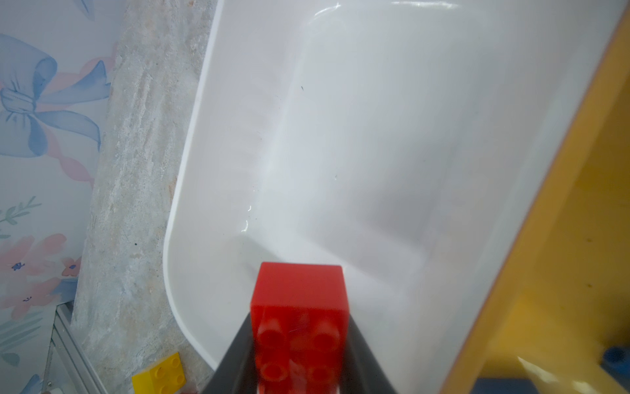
| 3D distance between the red lego at pixel (x=299, y=307) and the surface at (x=51, y=308) | 0.60 m |
| the surface at (x=165, y=250) vs the red lego at pixel (x=299, y=307) farther | the surface at (x=165, y=250) |
| line length the surface at (x=224, y=111) to the surface at (x=165, y=250) | 0.10 m |
| front-most of the surface at (x=436, y=117), the surface at (x=51, y=308) | the surface at (x=436, y=117) |
| nearer item, the surface at (x=84, y=30) vs the surface at (x=243, y=223) | the surface at (x=243, y=223) |
| the surface at (x=360, y=25) distance from viewpoint | 0.15 m |
